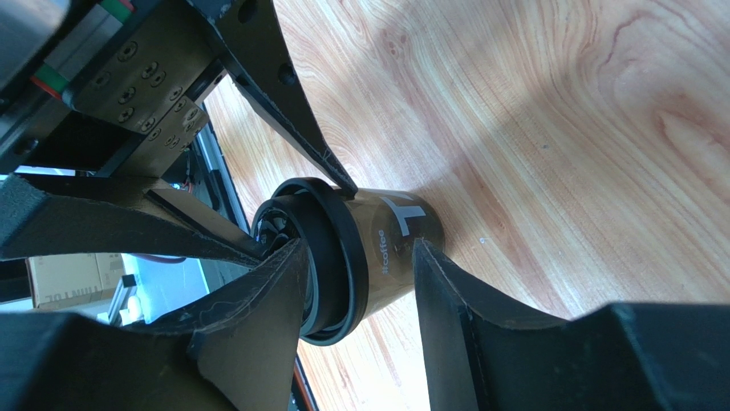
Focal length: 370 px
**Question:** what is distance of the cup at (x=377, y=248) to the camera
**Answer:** 17.5 centimeters

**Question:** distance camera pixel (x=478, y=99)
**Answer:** 21.8 centimeters

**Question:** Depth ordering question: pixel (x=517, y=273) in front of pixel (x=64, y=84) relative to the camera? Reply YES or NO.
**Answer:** NO

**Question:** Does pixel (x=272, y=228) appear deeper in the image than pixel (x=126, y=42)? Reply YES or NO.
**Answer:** YES

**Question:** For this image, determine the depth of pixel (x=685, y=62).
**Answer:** 15.2 centimeters

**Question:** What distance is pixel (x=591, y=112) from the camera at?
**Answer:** 17.7 centimeters

